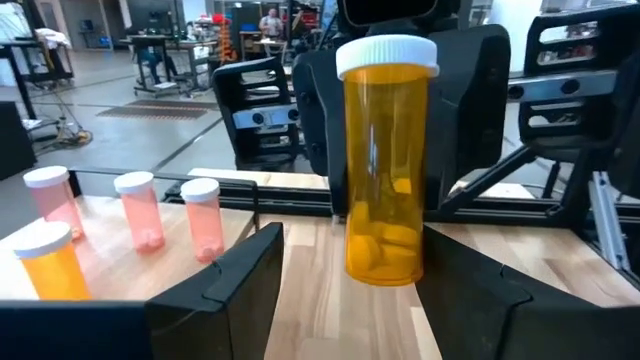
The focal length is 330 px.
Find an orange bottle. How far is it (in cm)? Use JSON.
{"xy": [385, 161], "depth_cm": 8.7}
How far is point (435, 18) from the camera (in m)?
0.153
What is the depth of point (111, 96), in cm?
485.1
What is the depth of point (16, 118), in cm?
265.2
